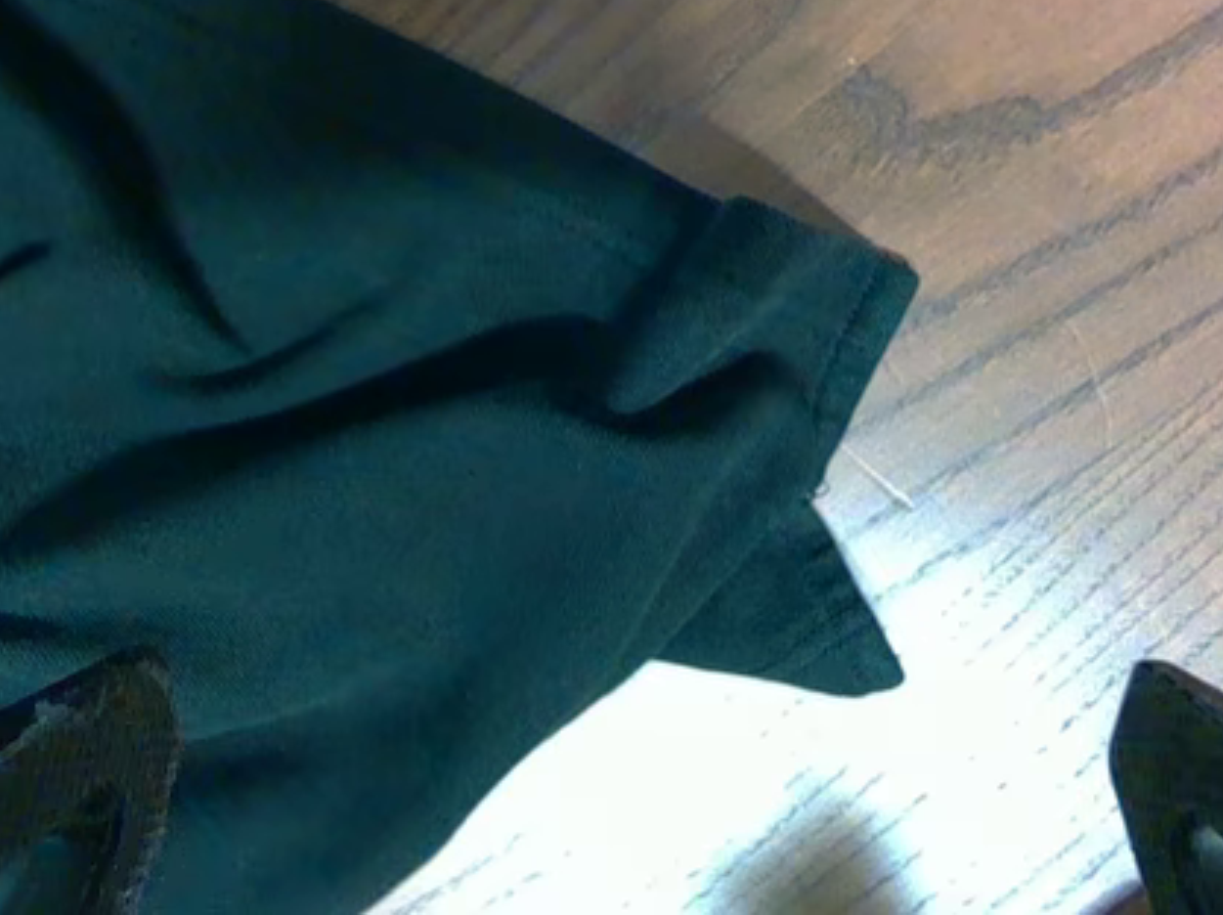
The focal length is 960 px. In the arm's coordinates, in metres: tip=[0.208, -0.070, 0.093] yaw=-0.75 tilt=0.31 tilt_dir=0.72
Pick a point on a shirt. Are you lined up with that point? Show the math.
Shirt: pixel (153, 300)
Spot straight below the gripper: (632, 487)
Offset right in the picture ≈ -0.097 m
Offset up in the picture ≈ 0.040 m
Picture right, in the arm's axes = (cos(yaw), sin(yaw)) = (cos(-0.75), sin(-0.75)) = (0.732, -0.682)
Picture up, in the arm's axes = (-sin(yaw), cos(yaw)) = (0.682, 0.732)
Move = offset right × picture right + offset up × picture up = -0.097 × (0.732, -0.682) + 0.040 × (0.682, 0.732) = (-0.044, 0.095) m
Target = tip + move = (0.208, -0.070) + (-0.044, 0.095) = (0.164, 0.025) m
Distance to move = √((-0.044)² + 0.095²) = 0.105 m
Lined up (within 0.02 m)? 0.105 ≥ 0.02, so no
